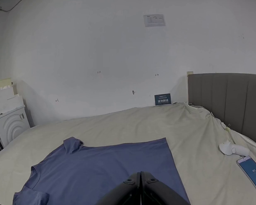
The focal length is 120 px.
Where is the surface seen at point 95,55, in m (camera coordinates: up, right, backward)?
(0.530, -0.366, -1.232)

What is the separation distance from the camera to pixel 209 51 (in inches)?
43.03

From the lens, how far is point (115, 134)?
2.249 ft

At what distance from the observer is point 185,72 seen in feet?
3.86

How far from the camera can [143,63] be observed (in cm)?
120.7

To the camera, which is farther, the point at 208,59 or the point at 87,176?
the point at 208,59

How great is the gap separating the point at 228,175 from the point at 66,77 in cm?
160.6

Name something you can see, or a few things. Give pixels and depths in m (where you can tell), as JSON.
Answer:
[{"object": "bed", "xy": [191, 135], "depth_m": 0.493}, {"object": "grey padded headboard", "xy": [251, 113]}]

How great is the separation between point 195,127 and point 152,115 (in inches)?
15.62

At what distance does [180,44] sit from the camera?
3.688 feet

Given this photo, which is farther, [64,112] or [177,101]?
[64,112]

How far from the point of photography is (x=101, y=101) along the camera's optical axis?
1321 millimetres

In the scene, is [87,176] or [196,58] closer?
[87,176]

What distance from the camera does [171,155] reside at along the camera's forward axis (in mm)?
401

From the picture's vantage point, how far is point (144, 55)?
1191mm

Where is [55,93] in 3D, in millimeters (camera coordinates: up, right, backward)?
(144, -940, -1357)

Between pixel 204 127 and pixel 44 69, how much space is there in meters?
1.81

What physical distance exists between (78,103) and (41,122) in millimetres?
764
